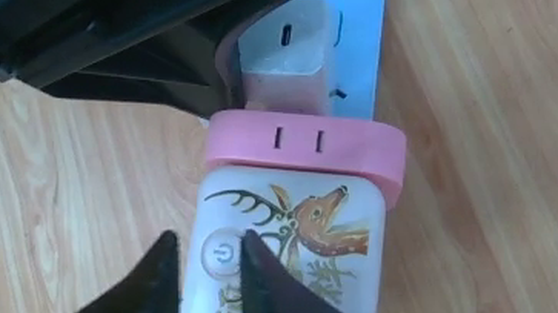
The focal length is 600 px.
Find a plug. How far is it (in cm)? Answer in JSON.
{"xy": [288, 48], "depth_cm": 19.2}
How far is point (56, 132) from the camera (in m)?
0.31
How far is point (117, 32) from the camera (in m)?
0.14
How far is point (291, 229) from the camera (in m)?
0.17
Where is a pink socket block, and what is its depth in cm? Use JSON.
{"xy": [355, 148], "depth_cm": 17.7}
